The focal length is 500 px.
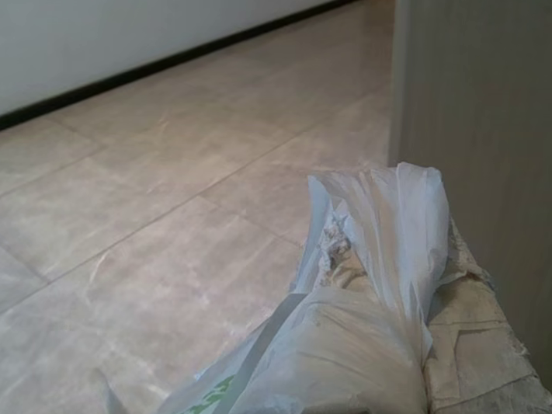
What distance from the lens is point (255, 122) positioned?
1695mm

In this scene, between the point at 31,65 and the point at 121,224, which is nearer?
the point at 121,224

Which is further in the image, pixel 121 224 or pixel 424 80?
pixel 121 224

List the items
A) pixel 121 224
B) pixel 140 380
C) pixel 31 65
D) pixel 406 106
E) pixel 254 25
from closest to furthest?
pixel 406 106, pixel 140 380, pixel 121 224, pixel 31 65, pixel 254 25

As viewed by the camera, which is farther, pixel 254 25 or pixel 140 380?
pixel 254 25

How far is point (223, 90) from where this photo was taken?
1.924m

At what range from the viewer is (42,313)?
1071 millimetres

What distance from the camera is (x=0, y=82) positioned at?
1.693 metres

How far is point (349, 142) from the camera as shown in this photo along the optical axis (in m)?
1.553

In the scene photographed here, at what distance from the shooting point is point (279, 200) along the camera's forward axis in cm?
132.7

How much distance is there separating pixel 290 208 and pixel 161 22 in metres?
1.122

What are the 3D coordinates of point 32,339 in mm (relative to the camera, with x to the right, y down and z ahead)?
(-457, 251, 1019)

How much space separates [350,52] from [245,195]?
1.138 m

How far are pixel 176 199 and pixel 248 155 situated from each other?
272 millimetres

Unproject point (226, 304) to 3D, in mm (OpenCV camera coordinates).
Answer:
(-100, 198, 1050)

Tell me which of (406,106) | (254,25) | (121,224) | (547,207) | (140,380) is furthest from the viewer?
(254,25)

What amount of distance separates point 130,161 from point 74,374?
0.739 m

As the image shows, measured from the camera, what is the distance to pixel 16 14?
5.422 ft

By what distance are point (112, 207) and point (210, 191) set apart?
0.246m

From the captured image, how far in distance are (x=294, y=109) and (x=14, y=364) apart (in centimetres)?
114.5

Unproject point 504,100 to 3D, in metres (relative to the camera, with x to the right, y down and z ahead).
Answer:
(0.106, -0.050, 0.223)

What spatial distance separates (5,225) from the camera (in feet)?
4.348

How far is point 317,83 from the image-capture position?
6.369 feet
